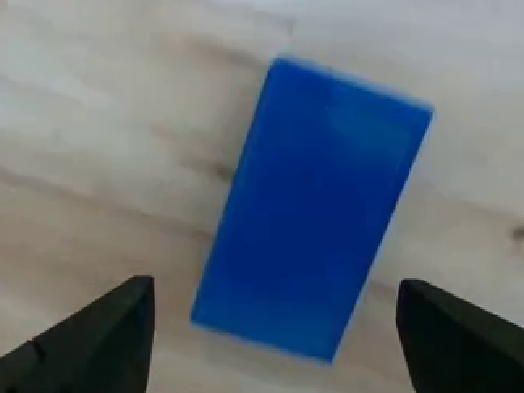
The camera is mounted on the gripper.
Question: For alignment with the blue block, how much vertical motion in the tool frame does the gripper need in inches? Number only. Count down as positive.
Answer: -0.6

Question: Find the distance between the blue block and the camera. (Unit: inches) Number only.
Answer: 4.4

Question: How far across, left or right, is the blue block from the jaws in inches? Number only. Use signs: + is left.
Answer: -0.3

